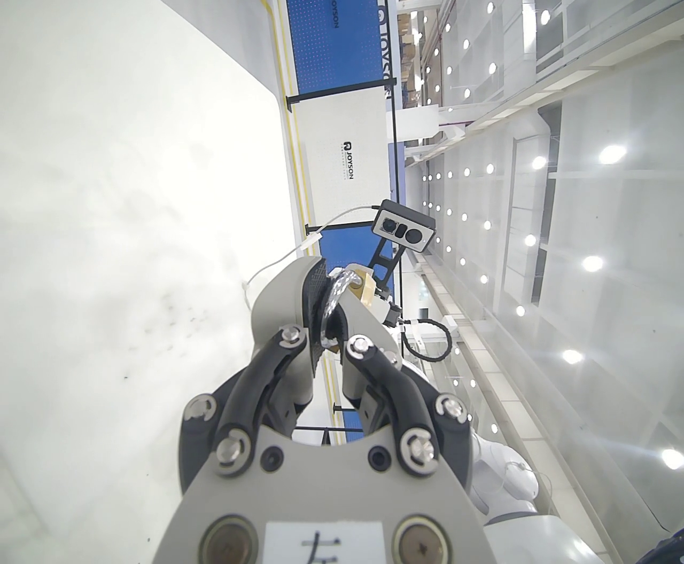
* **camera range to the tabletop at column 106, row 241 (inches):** 8
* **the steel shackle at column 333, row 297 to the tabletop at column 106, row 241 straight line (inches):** 8
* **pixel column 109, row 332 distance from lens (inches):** 8
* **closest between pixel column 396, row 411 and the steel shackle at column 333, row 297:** pixel column 396, row 411
